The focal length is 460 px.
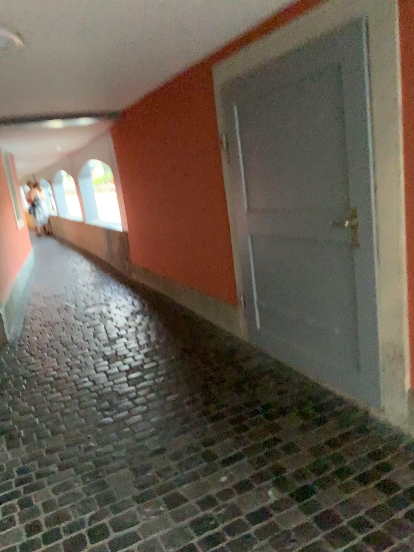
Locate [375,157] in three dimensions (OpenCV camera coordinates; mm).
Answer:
(762, -507, 2057)

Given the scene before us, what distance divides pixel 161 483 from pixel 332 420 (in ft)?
3.11

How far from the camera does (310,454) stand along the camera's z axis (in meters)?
2.16

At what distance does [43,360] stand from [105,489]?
1.83 meters

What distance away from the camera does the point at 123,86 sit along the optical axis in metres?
3.73

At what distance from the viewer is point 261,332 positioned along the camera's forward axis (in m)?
3.28

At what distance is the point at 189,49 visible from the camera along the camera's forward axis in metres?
2.90

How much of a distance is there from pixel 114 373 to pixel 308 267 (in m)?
1.60

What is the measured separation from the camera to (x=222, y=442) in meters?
2.34

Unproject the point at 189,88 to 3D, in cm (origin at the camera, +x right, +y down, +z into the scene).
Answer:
(-13, -143, 361)

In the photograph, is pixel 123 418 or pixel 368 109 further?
pixel 123 418

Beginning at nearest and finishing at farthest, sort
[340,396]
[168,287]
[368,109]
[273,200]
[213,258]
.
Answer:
[368,109]
[340,396]
[273,200]
[213,258]
[168,287]

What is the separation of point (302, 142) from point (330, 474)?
1.67m

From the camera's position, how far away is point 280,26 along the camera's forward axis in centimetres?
249

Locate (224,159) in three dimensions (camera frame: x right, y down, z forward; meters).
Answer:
(0.13, -0.79, 3.28)

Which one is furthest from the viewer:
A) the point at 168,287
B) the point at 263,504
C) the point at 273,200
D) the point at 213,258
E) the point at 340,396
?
the point at 168,287

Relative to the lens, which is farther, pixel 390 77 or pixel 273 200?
pixel 273 200

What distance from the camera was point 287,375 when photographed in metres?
2.98

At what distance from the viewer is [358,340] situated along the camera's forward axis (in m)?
2.40

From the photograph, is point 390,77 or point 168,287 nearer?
point 390,77

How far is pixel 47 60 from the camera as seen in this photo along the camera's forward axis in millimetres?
2727

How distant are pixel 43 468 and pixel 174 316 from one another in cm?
220

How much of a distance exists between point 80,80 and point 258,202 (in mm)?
1596
